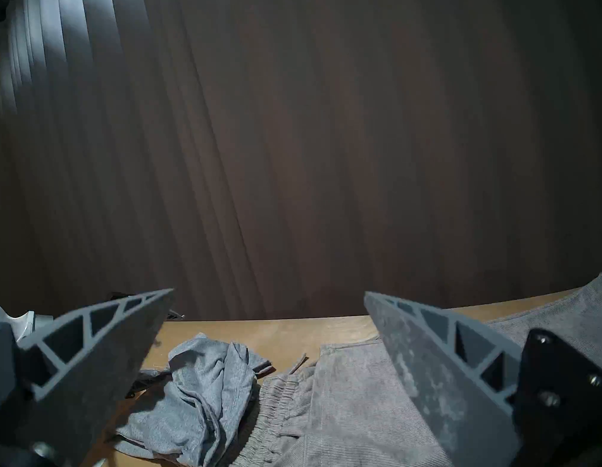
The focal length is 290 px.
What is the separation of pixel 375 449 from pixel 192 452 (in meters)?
0.173

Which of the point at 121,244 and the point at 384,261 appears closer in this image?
the point at 384,261

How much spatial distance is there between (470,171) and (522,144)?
6.42 inches

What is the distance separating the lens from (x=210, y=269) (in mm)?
1250

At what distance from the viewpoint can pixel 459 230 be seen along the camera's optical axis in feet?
2.921

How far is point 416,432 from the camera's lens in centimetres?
26.1

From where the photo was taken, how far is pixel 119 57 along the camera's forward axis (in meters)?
1.094

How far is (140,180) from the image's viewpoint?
1.236 m

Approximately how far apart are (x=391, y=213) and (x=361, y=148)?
0.749 ft

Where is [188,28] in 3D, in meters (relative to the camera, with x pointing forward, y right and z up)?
(0.970, -0.421, 0.788)

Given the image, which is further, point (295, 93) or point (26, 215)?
point (26, 215)

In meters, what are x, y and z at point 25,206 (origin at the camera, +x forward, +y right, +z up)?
(1.668, -1.942, 0.164)

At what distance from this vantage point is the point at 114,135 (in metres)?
1.217

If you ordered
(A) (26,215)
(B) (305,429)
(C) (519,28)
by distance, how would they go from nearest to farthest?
(B) (305,429)
(C) (519,28)
(A) (26,215)

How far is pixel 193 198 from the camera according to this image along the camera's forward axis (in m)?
1.169

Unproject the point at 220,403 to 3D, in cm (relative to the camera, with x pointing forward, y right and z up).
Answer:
(32.5, -9.1, -19.9)

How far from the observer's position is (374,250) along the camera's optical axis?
998mm

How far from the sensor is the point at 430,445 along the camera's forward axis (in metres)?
0.241

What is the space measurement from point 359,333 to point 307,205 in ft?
2.063

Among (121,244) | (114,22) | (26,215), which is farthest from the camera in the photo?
(26,215)

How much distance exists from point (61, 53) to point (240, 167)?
1290mm

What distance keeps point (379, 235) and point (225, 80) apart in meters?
0.780

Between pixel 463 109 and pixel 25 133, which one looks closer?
pixel 463 109
